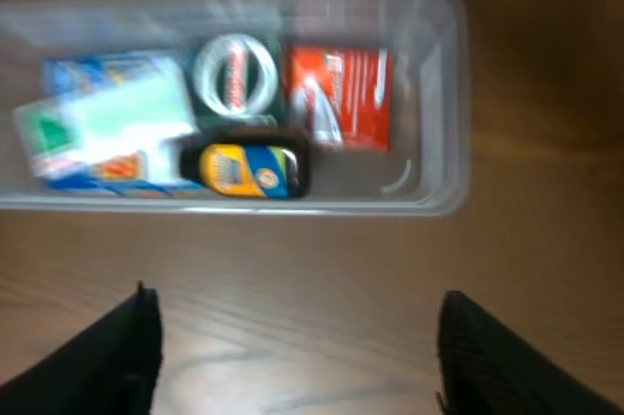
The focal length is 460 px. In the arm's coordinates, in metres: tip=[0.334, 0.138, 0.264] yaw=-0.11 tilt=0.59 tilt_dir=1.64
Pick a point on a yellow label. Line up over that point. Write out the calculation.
Yellow label: pixel (229, 179)
Spot straight below the gripper: (341, 256)
Offset right in the image ≈ -0.074 m
Offset up in the image ≈ 0.053 m
Image right, in the arm's axes = (cos(yaw), sin(yaw)) = (cos(-0.11), sin(-0.11)) = (0.994, -0.110)
Image up, in the arm's axes = (-sin(yaw), cos(yaw)) = (0.110, 0.994)
Move = offset right · image right + offset up · image up = -0.074 · (0.994, -0.110) + 0.053 · (0.110, 0.994) = (-0.068, 0.061) m
Goal = tip + move = (0.334, 0.138) + (-0.068, 0.061) = (0.266, 0.199) m
Length of the move = √((-0.068)² + 0.061²) = 0.091 m
Lined up before moving (within 0.02 m)? 0.091 ≥ 0.02, so no
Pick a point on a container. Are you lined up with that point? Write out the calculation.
Container: pixel (19, 33)
Spot straight below the gripper: (341, 256)
Offset right in the image ≈ -0.219 m
Offset up in the image ≈ 0.152 m
Image right, in the arm's axes = (cos(yaw), sin(yaw)) = (cos(-0.11), sin(-0.11)) = (0.994, -0.110)
Image up, in the arm's axes = (-sin(yaw), cos(yaw)) = (0.110, 0.994)
Move = offset right · image right + offset up · image up = -0.219 · (0.994, -0.110) + 0.152 · (0.110, 0.994) = (-0.201, 0.175) m
Goal = tip + move = (0.334, 0.138) + (-0.201, 0.175) = (0.133, 0.313) m
Length of the move = √((-0.201)² + 0.175²) = 0.267 m
Lined up (within 0.02 m)? 0.267 ≥ 0.02, so no
